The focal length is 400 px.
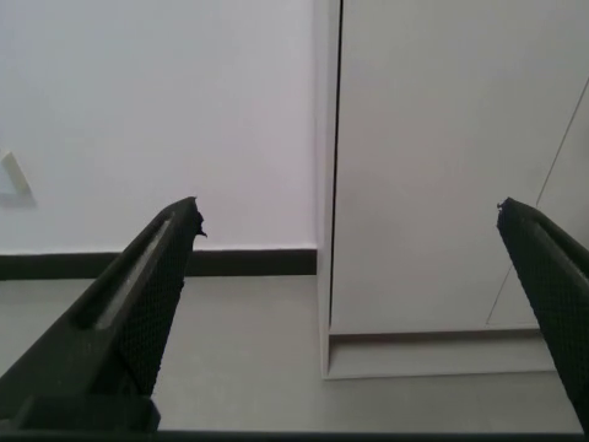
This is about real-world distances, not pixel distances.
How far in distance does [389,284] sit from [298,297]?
29.0 centimetres

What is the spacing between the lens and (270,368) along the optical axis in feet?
2.207

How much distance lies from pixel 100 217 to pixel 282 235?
333 mm

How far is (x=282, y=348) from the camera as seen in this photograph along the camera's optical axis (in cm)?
70.1

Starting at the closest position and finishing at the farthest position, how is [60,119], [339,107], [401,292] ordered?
[339,107] < [401,292] < [60,119]

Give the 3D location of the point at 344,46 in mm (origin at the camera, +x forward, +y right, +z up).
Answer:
(341, 43, 149)

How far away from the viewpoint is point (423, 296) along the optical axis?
21.04 inches

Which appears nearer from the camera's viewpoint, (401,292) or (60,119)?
(401,292)

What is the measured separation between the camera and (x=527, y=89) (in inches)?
14.42

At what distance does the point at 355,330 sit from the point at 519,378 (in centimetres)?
32.6

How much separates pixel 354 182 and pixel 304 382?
1.271ft

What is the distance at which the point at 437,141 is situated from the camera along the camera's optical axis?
1.302 feet

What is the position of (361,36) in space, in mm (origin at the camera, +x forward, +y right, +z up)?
(337, 57, 156)

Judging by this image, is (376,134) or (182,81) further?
(182,81)

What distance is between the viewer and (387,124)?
38.4 cm

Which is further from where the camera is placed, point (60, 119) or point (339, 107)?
point (60, 119)

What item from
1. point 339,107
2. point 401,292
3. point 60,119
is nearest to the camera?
point 339,107

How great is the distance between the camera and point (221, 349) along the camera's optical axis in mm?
702

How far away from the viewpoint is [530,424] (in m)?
0.590

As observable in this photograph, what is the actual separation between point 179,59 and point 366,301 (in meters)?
0.439

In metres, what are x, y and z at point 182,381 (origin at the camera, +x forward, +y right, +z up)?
(0.661, -0.183, -0.262)

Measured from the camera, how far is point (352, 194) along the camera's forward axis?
0.430m

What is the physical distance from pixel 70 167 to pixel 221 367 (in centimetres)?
42.0
